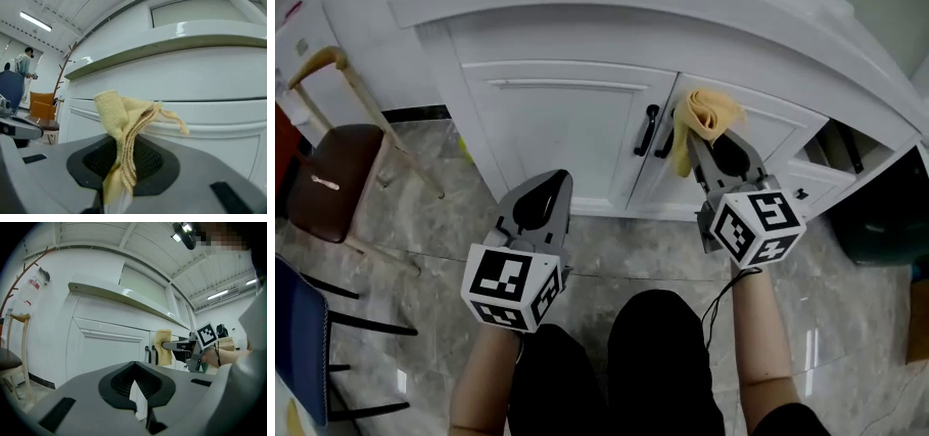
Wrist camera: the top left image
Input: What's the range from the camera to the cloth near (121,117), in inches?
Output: 3.7
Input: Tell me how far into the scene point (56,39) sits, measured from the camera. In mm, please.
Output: 1740
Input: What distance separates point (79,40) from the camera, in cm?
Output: 192.9
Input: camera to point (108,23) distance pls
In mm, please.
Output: 1340
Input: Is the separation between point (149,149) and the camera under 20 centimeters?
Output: Yes
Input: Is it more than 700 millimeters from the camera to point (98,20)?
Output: Yes
